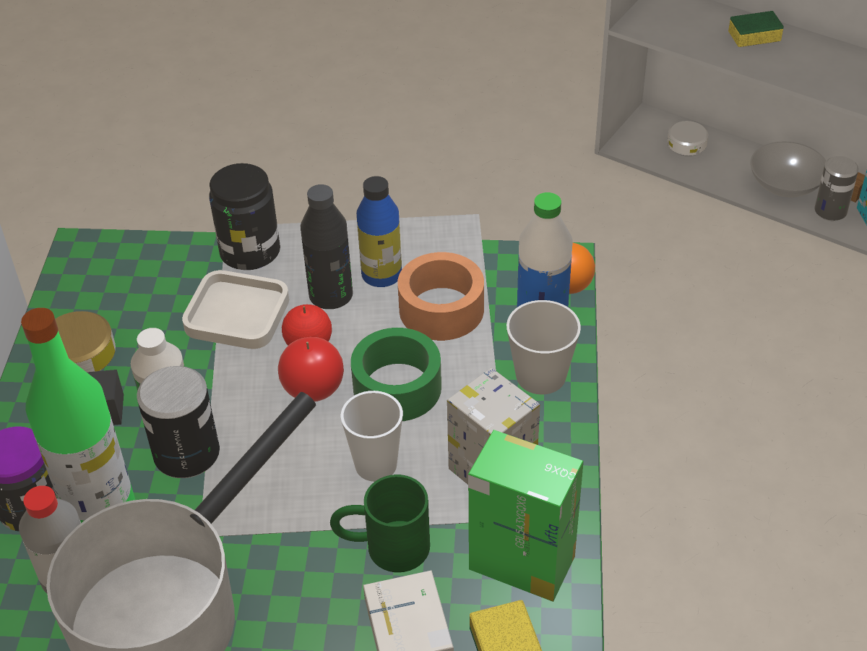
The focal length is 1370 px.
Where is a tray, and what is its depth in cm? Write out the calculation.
Location: (235, 309)
Edge pixels: (190, 300), (281, 317)
Span in pixels = √((281 - 190)² + (317 - 300)²) = 93 px
Physical span ≈ 11.8 cm
Distance from the camera = focal length · physical span / span in pixels = 1370 · 11.8 / 93 = 173.8 cm
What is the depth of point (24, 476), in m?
1.400
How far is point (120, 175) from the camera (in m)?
2.957
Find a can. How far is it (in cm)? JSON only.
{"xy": [87, 339], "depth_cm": 161.0}
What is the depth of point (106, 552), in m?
1.398
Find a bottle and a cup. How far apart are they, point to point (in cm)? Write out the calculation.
Bottle: pixel (326, 250), depth ≈ 161.3 cm
Cup: pixel (373, 422), depth ≈ 149.9 cm
Difference across the image ≈ 20.3 cm
Depth difference = 161.3 - 149.9 = 11.4 cm
Straight-line distance = √(difference across the image² + depth difference²) = √(20.3² + 11.4²) = 23.3 cm
